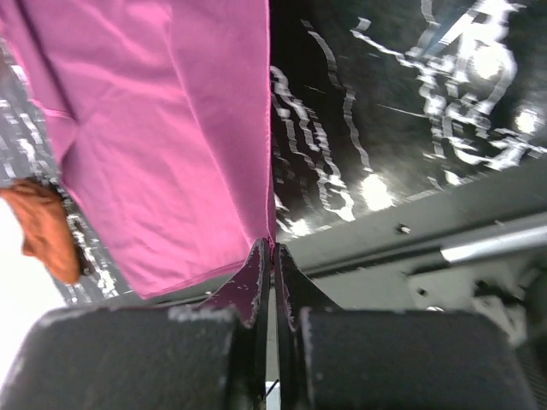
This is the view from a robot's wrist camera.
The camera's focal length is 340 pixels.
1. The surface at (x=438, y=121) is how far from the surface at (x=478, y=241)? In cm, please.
8.7
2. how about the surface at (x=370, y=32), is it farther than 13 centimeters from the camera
yep
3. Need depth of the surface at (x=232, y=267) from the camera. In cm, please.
37.8
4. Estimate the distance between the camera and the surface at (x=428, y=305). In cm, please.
25.2
